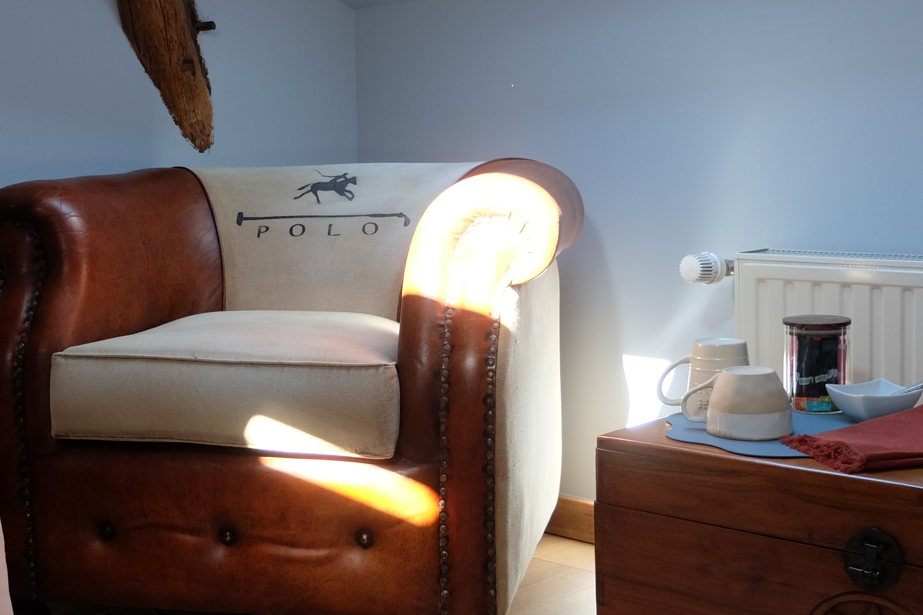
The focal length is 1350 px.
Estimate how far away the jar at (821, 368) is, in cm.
204.6
